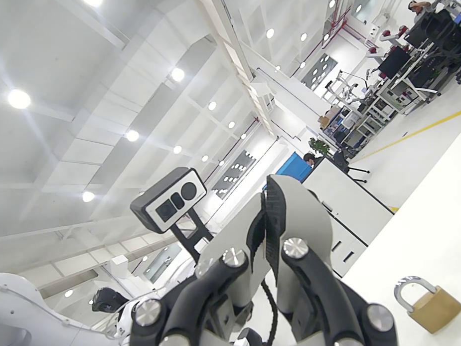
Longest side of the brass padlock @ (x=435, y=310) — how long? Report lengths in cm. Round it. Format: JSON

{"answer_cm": 6}

